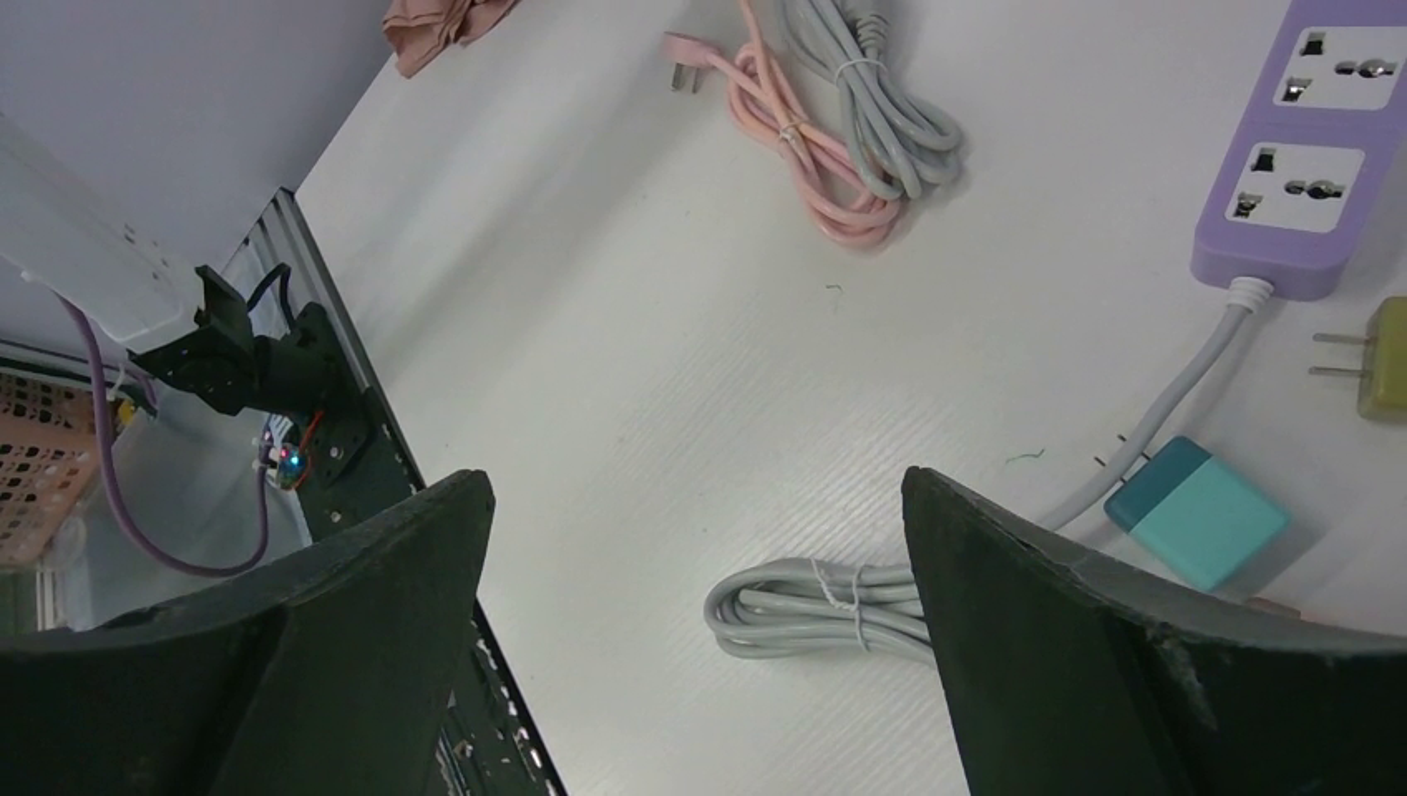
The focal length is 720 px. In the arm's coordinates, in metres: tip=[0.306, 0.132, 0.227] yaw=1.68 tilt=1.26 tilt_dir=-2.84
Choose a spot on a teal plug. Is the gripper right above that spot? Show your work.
Teal plug: pixel (1193, 513)
Spot straight below the gripper: (940, 567)
Gap right in the image ≈ 0.099 m
Gap up in the image ≈ 0.012 m
Image right, in the arm's axes = (cos(yaw), sin(yaw)) = (cos(1.68), sin(1.68)) = (-0.109, 0.994)
Image up, in the arm's axes = (-sin(yaw), cos(yaw)) = (-0.994, -0.109)
Move = gap right × image right + gap up × image up = 0.099 × (-0.109, 0.994) + 0.012 × (-0.994, -0.109) = (-0.023, 0.097) m
Target = tip + move = (0.306, 0.132) + (-0.023, 0.097) = (0.283, 0.229) m
Distance to move = √((-0.023)² + 0.097²) = 0.100 m
Lined up (within 0.02 m)? 0.100 ≥ 0.02, so no
